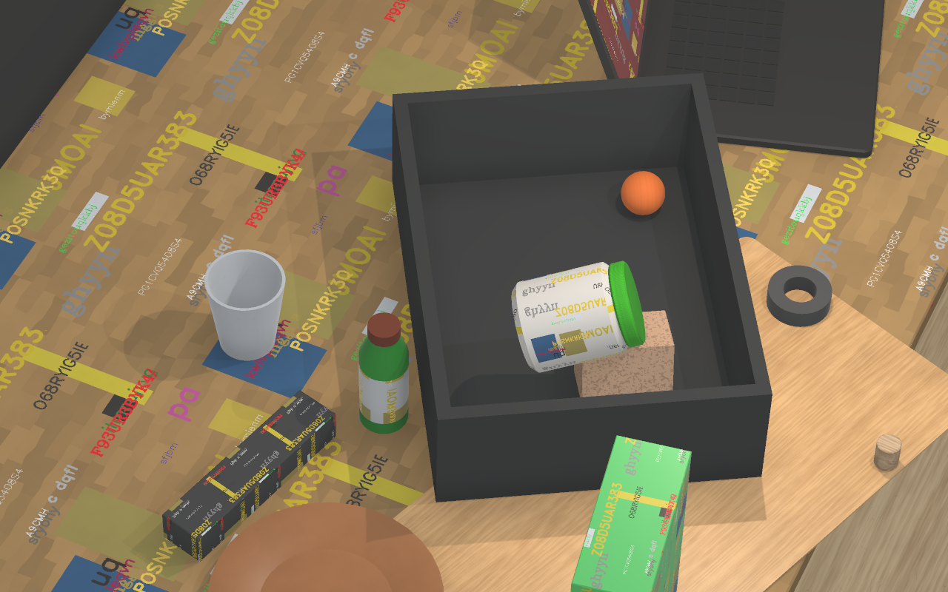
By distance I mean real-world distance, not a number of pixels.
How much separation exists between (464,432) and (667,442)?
18.8 cm

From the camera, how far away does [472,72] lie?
11.972 ft

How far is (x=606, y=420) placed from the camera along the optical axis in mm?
3228

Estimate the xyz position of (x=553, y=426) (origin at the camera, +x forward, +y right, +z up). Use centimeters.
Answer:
(322.6, 7.1, -11.6)

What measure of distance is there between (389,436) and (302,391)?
9.1 cm

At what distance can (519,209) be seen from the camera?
3522 millimetres

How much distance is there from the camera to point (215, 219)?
3.513 metres

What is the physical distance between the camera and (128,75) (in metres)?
3.636

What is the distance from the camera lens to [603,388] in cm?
333.8

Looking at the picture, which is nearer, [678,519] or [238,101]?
[678,519]

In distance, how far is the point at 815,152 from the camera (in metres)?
3.583

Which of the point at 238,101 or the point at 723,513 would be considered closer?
the point at 723,513

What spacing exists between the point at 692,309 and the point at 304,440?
1.340 ft

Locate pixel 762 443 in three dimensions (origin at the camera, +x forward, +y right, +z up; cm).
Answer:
(328.0, 26.1, -13.4)

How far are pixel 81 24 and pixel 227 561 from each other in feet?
2.176

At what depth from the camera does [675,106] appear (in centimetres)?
349.7

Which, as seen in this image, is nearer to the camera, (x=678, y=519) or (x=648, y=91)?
(x=678, y=519)
